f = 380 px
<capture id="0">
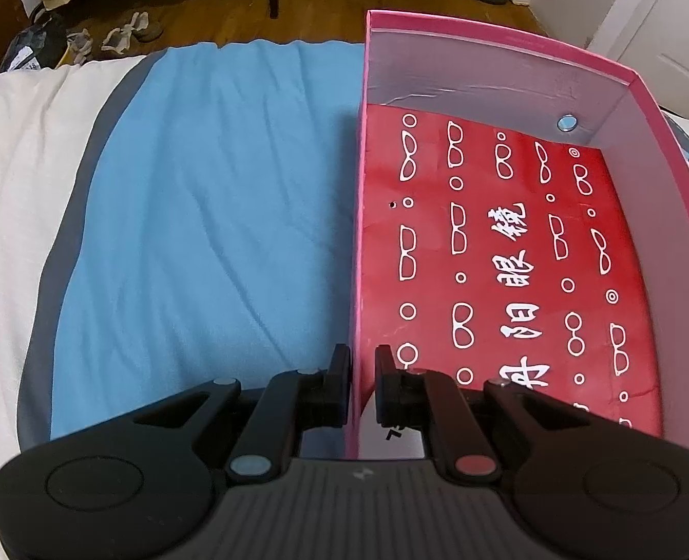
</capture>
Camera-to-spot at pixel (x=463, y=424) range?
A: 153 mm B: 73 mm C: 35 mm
B

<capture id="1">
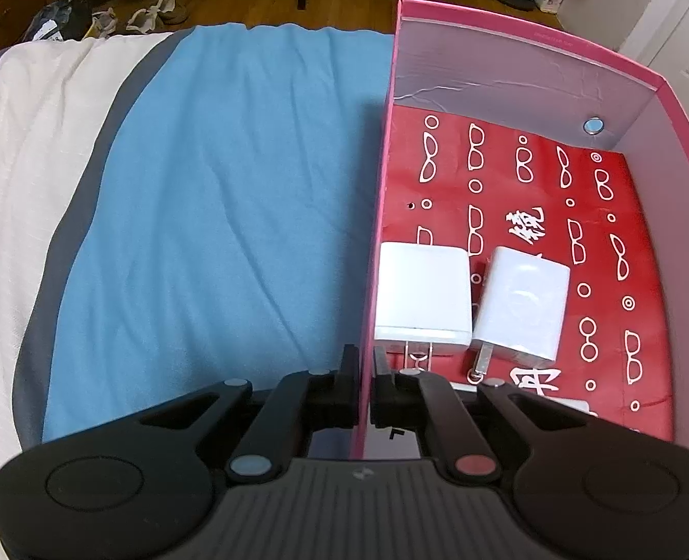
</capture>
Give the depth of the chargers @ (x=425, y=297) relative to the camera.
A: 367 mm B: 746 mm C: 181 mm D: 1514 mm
C

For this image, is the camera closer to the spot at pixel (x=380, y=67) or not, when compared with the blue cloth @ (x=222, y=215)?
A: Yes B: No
B

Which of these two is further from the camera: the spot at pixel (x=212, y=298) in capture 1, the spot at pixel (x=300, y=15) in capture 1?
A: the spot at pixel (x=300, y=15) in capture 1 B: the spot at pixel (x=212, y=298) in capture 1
A

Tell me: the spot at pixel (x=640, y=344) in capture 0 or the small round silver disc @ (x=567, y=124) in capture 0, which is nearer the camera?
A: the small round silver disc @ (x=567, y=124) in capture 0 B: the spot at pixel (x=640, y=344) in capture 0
B

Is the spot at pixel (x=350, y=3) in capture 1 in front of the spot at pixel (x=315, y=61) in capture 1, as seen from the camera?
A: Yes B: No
B

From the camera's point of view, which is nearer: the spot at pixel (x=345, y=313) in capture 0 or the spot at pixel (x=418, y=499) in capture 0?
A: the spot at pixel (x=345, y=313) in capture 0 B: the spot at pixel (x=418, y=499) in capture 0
B

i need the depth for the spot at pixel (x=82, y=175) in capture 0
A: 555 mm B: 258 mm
B

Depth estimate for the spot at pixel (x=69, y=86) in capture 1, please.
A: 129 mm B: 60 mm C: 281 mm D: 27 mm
C

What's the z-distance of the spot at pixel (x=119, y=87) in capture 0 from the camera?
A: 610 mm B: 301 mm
B

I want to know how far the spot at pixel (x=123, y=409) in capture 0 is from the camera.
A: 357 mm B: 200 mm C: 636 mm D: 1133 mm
B

